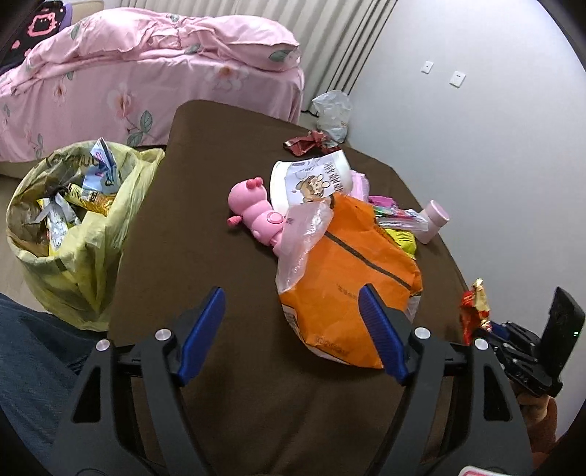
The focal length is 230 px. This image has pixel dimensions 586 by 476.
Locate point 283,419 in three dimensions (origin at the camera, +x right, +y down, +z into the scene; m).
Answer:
(-0.005, 0.125, 0.113)

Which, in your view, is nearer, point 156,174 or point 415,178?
point 156,174

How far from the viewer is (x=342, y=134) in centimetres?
178.3

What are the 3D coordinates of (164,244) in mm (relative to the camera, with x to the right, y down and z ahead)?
(-101, 9, 161)

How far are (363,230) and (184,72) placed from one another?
21.23 inches

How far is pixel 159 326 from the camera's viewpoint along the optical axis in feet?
0.401

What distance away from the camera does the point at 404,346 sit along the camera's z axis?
0.064 meters

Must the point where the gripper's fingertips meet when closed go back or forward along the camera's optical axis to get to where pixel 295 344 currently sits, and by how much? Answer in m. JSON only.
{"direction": "forward", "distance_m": 0.025}

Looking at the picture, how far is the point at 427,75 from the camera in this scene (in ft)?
2.930

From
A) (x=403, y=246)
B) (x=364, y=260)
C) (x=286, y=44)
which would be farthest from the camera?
(x=286, y=44)

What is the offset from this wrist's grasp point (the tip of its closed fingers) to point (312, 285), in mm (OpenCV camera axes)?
(14, -3, 5)

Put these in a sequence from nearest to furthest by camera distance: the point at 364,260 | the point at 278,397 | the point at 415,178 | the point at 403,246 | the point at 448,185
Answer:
the point at 278,397
the point at 364,260
the point at 403,246
the point at 448,185
the point at 415,178

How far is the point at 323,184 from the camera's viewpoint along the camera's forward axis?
0.713 ft

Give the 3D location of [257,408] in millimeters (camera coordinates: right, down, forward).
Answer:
(-22, 114, 113)

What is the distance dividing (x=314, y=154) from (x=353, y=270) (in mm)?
279

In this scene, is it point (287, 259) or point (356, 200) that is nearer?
point (287, 259)

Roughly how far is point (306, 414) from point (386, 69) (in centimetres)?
202.4

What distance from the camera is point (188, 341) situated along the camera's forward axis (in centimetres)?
7.0

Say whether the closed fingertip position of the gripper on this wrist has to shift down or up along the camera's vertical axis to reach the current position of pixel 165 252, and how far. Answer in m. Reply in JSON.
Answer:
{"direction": "up", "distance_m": 0.020}

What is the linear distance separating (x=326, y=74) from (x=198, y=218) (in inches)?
90.94

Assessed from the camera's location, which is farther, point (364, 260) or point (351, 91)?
point (351, 91)

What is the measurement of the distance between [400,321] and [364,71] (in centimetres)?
237.5

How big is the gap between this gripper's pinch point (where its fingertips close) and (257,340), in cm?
4.9

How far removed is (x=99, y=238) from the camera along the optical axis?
0.487 ft

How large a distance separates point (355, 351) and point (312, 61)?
2382mm

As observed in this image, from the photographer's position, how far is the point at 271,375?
133 mm

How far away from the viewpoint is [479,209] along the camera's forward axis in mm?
635
